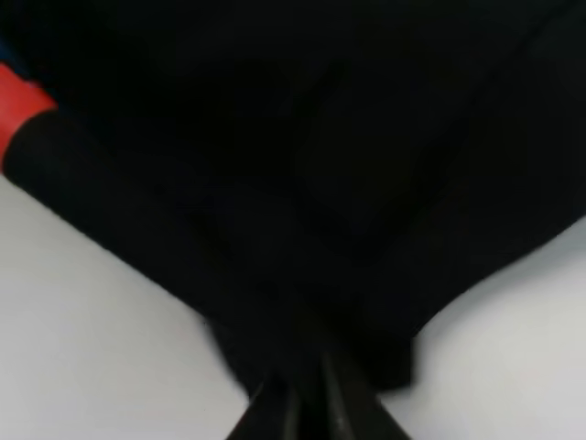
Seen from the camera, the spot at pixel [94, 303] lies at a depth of 22.2 centimetres.
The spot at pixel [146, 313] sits 22.3 centimetres from the camera.
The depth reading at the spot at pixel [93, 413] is 22.5 centimetres.
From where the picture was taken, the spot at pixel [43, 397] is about 22.5 centimetres away.
